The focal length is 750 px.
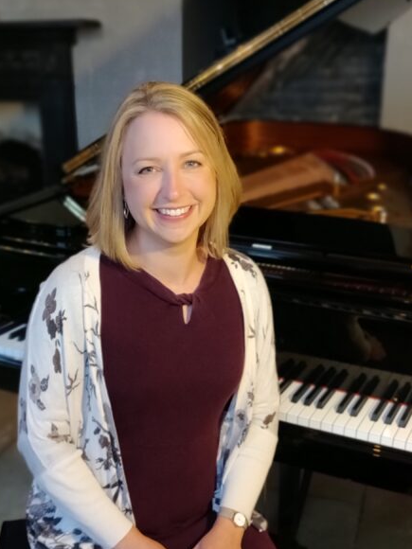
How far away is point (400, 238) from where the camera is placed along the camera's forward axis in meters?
1.83

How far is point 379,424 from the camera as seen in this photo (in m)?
1.55

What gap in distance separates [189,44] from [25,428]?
1604mm

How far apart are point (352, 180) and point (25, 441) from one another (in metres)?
1.80

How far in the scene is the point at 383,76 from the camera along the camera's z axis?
15.5 feet

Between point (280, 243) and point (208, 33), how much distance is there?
72.5 inches

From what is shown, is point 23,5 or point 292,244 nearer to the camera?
point 292,244

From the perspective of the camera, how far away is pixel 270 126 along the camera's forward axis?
3432mm

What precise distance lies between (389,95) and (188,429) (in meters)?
3.71

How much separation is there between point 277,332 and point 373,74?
11.6 ft

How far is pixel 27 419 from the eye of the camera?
127 centimetres

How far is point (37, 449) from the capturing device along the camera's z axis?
1.26 metres

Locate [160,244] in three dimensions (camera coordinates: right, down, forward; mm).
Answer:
(-78, -51, 1298)

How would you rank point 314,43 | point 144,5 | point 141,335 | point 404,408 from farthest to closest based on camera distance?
point 314,43, point 144,5, point 404,408, point 141,335

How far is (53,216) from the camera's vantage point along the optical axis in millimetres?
2051

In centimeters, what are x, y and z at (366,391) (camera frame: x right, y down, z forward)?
(35, 26, 165)

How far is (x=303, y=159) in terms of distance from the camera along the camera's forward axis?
280 cm

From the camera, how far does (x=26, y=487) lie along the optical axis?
7.88 ft

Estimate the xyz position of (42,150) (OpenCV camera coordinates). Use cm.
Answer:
(-100, -75, 461)

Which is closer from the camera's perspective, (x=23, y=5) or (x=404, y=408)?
(x=404, y=408)

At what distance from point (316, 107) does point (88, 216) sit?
13.1 ft

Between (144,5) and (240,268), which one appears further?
(144,5)

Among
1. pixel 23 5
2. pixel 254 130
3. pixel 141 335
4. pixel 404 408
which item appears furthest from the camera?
pixel 23 5
